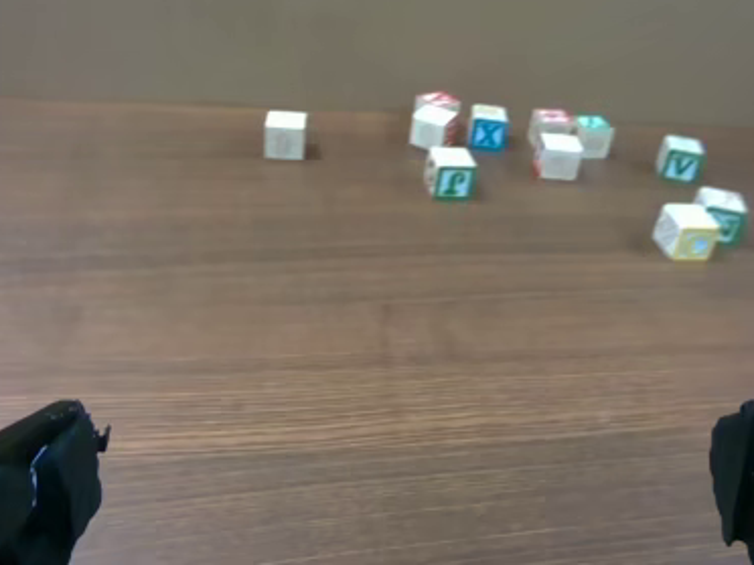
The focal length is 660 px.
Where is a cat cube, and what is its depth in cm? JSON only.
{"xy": [448, 167], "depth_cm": 49.0}
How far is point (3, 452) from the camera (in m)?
0.075
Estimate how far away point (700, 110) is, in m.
0.701
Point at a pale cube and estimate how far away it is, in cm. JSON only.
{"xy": [558, 156], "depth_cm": 54.4}
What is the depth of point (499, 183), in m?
0.538
